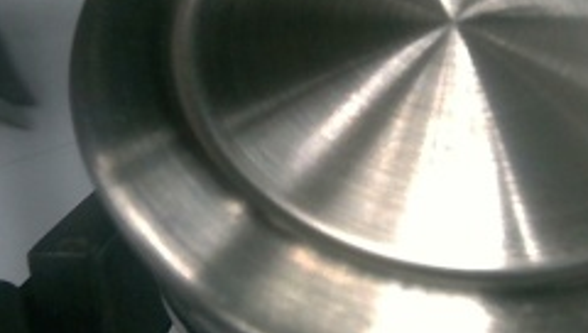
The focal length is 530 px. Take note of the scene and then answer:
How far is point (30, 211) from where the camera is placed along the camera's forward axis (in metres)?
0.224

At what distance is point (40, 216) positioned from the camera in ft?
0.729

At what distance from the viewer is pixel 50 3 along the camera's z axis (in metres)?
0.294

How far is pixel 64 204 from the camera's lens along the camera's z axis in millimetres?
225

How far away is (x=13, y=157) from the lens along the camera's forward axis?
0.240 meters

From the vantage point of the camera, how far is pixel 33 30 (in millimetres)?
283
